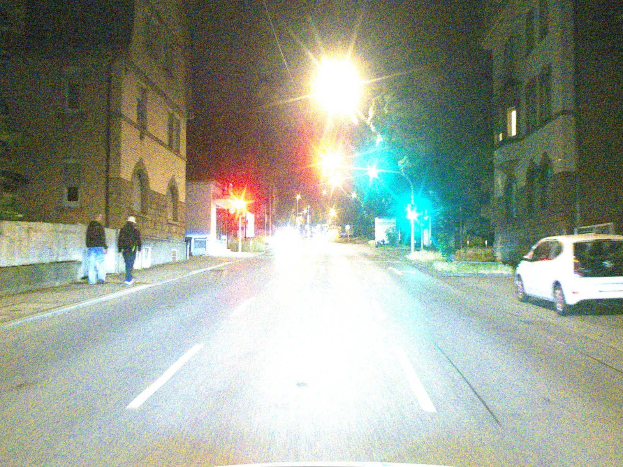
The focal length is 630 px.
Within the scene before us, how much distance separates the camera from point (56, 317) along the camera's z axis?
11.0 metres

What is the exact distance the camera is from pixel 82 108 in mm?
21398

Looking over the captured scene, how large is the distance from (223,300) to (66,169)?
10116 millimetres

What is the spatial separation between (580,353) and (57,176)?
18.0 metres

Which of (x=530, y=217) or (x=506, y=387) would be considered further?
(x=530, y=217)

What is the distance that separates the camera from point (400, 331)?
9907mm

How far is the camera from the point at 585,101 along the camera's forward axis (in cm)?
2159

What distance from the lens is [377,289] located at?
1748 cm

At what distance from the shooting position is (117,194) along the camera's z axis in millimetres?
21080

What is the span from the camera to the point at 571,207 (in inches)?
842

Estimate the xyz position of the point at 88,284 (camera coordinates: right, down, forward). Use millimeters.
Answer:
(-6141, 1331, 17314)

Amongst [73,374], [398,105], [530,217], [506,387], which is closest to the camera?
[506,387]

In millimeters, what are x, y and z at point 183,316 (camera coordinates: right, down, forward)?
(-2355, 1451, 11571)

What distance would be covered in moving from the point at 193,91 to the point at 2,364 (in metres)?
24.4

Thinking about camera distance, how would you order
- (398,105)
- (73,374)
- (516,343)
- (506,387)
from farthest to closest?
(398,105) > (516,343) > (73,374) > (506,387)

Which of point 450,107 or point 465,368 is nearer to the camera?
point 465,368

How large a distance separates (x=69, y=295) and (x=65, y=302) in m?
1.32

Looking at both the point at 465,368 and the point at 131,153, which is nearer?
the point at 465,368

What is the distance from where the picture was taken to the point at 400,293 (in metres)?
16.3

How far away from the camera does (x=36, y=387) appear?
6.32m

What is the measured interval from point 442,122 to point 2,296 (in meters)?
18.6

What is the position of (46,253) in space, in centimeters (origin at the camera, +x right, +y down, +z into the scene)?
(-650, 46, 1539)

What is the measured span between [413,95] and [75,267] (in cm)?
1570
